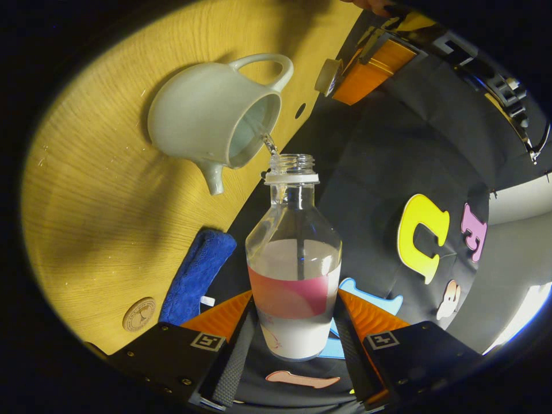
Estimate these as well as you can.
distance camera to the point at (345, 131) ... 527 mm
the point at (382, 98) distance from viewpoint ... 449 mm
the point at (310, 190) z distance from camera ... 97 mm
